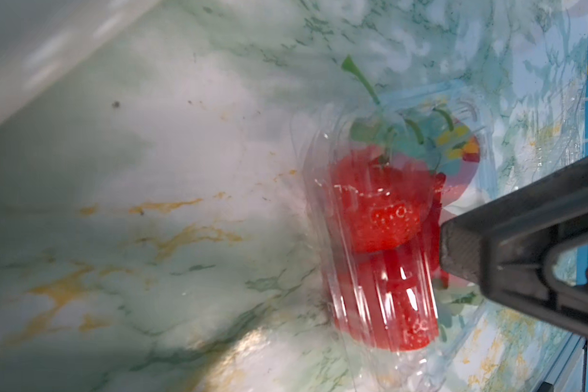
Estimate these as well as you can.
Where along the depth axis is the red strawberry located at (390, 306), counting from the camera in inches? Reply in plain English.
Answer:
The camera is 4.9 inches from the red strawberry located at (390, 306).
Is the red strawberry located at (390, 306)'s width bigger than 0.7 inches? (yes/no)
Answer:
yes
